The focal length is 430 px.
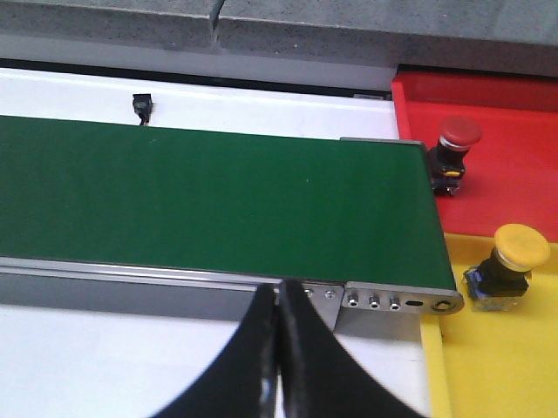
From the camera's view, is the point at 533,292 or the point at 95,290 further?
the point at 533,292

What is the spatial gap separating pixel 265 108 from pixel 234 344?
477 millimetres

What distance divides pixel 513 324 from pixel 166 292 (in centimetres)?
27.6

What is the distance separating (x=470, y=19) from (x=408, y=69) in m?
0.09

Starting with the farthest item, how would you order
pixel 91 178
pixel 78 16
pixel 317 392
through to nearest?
pixel 78 16 → pixel 91 178 → pixel 317 392

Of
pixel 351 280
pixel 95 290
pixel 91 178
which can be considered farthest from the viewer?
pixel 91 178

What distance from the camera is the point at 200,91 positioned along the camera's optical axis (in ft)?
1.83

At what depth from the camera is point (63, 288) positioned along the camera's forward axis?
12.71 inches

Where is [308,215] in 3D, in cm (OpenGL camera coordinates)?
(2.5, -1.3, -33.2)

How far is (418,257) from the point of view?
30.9cm

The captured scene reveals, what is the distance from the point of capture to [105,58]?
0.56 meters

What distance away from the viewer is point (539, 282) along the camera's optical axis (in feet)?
1.23

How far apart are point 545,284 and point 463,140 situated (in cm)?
14.3

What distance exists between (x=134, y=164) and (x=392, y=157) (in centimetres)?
22.2

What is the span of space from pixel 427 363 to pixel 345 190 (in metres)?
0.14

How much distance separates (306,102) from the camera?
0.55 meters

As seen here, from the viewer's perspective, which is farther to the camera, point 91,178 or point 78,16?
point 78,16

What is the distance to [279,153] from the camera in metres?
0.38

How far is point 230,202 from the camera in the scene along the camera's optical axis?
33.8 centimetres

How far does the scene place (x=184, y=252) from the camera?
0.30 m

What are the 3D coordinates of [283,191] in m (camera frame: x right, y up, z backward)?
(0.006, 0.006, -0.347)

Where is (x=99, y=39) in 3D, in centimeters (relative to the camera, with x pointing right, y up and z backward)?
(-21.3, 19.3, -52.4)
